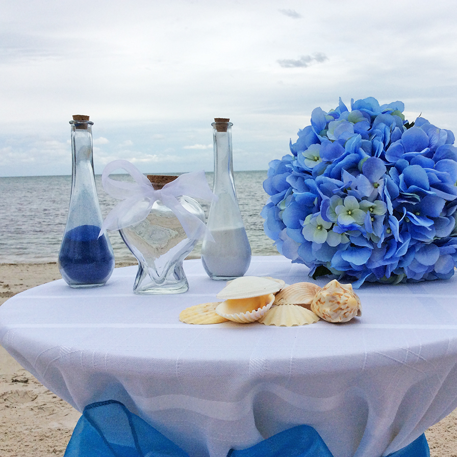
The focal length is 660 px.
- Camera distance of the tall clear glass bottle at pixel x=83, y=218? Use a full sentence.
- Looking through the camera, the tall clear glass bottle at pixel x=83, y=218 is about 76.4 cm away.
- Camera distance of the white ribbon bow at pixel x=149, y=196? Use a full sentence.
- Looking through the camera, the white ribbon bow at pixel x=149, y=196 is about 69.7 cm away.
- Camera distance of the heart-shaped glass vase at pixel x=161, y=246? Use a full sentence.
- Looking through the camera, the heart-shaped glass vase at pixel x=161, y=246 is about 71.6 cm away.
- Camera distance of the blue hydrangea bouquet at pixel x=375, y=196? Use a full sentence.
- Looking through the camera, the blue hydrangea bouquet at pixel x=375, y=196 is about 72.5 cm away.
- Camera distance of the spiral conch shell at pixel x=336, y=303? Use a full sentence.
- Looking through the camera, the spiral conch shell at pixel x=336, y=303 is about 59.2 cm away.
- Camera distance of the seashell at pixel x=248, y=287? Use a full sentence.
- Looking through the camera, the seashell at pixel x=248, y=287 is about 60.9 cm away.
